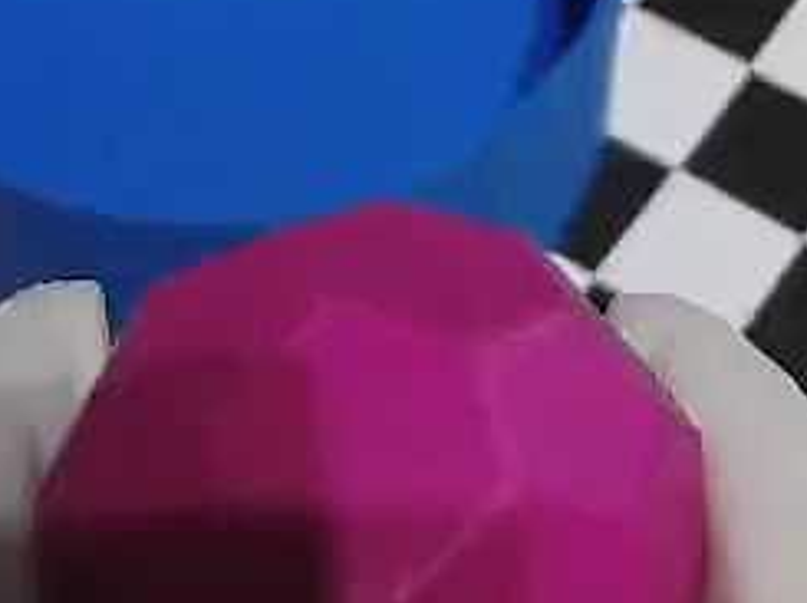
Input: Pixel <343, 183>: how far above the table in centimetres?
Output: 0.0
